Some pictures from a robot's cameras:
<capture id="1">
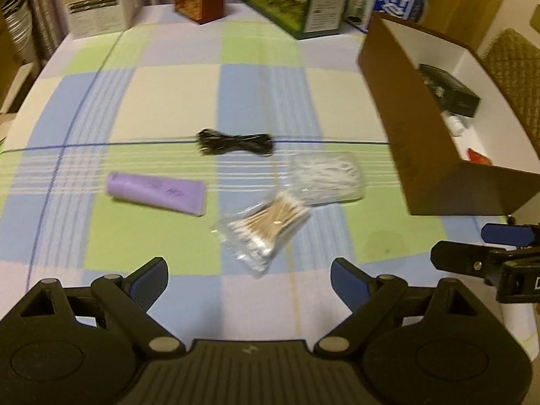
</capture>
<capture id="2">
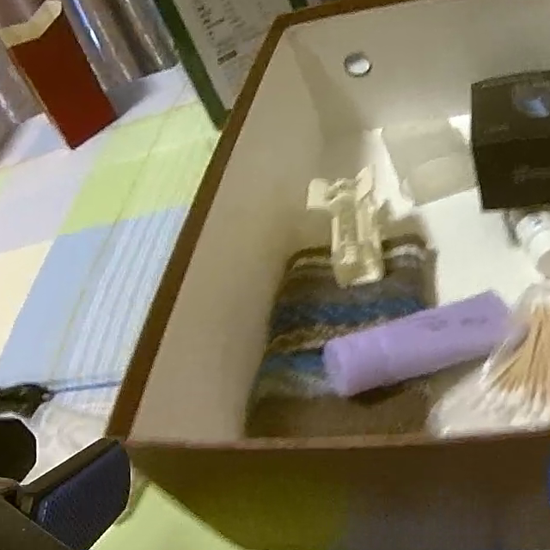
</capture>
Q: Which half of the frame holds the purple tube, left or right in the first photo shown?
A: Left
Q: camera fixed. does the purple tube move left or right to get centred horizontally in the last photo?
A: Left
